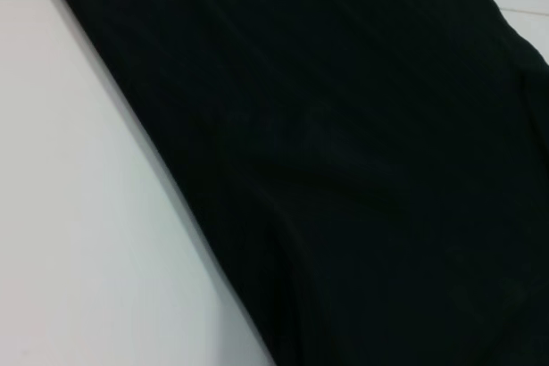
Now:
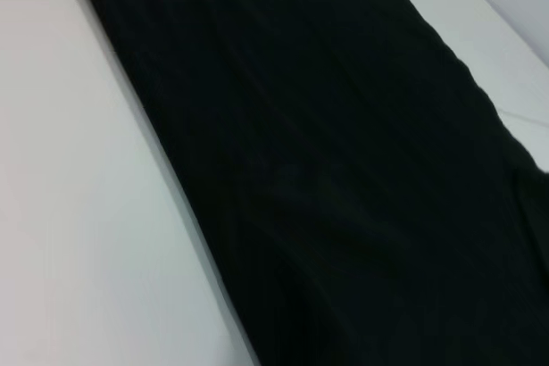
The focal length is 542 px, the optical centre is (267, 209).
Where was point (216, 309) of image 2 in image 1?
[210, 280]
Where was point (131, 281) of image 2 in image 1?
[121, 268]
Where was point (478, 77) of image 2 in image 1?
out of view
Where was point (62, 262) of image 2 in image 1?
[50, 261]
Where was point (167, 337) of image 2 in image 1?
[163, 317]
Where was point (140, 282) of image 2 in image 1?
[130, 267]
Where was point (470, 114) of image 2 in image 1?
[470, 19]
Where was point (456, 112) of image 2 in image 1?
[454, 20]
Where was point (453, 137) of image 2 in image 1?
[452, 49]
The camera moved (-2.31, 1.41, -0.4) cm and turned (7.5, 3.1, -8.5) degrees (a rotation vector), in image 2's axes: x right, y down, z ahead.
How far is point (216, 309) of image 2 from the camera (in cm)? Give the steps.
In image 1: (210, 280)
Lens distortion: small
Corrected for the turn = (210, 280) rotated by (-7.5, -3.1, 8.5) degrees = (163, 343)
Disparity in x = 163 - 216 = -53 px
Pixels from centre = 163 - 267 = -104 px
Depth = (focal length * move right - pixels from centre * move ahead) / disparity = (542 * (-2.31) - (-104) * (-0.4)) / (-53) = (-1252.02 - 41.6) / (-53) = -1293.62 / (-53) = 24.4 cm
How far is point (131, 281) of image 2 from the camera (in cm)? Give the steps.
In image 1: (121, 268)
Lens distortion: small
Corrected for the turn = (121, 268) rotated by (-7.5, -3.1, 8.5) degrees = (73, 317)
Disparity in x = 73 - 131 = -58 px
Pixels from centre = 73 - 267 = -194 px
Depth = (focal length * move right - pixels from centre * move ahead) / disparity = (542 * (-2.31) - (-194) * (-0.4)) / (-58) = (-1252.02 - 77.6) / (-58) = -1329.62 / (-58) = 22.9 cm
